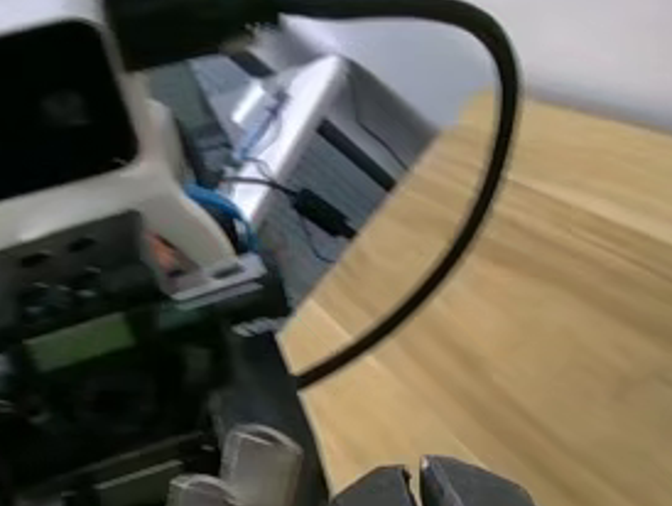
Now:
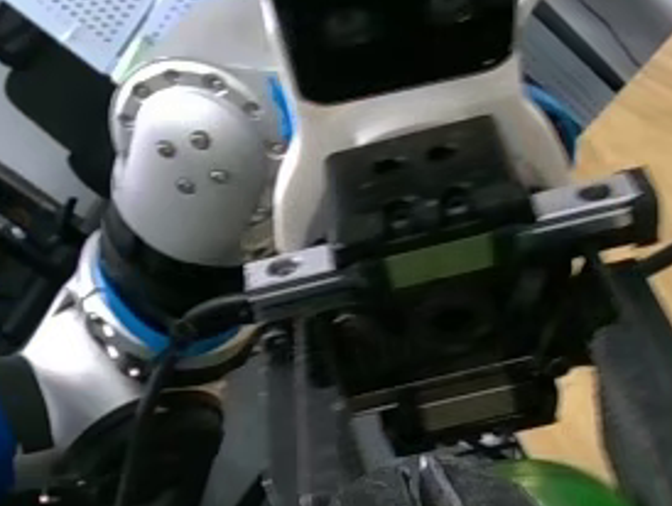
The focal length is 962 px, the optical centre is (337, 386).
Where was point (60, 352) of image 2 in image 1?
out of view
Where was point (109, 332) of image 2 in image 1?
out of view
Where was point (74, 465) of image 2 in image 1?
out of view
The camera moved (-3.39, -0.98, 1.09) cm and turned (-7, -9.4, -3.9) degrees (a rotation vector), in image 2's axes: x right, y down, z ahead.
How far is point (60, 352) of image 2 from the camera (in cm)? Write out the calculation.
Same point in image 1: out of view, so can't triangulate
Depth ≈ 33.4 cm
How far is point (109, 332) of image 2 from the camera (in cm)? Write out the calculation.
Same point in image 1: out of view, so can't triangulate
Depth ≈ 33.2 cm
